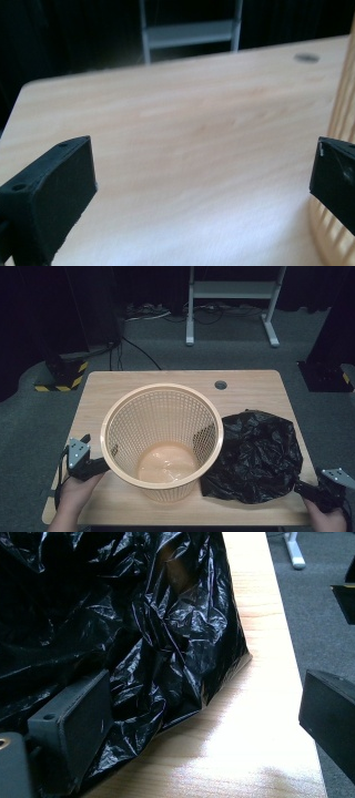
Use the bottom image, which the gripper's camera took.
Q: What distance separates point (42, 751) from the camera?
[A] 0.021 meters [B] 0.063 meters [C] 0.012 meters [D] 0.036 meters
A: B
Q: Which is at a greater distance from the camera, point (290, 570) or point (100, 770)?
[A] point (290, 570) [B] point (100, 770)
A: A
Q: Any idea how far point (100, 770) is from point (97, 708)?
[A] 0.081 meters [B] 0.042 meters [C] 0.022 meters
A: C
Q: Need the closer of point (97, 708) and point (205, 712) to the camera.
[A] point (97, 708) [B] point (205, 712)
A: A
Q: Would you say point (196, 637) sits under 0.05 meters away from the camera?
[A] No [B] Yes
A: A
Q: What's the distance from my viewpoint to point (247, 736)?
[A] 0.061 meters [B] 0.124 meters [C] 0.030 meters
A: B
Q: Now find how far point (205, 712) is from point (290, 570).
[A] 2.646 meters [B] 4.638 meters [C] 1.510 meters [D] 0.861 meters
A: C
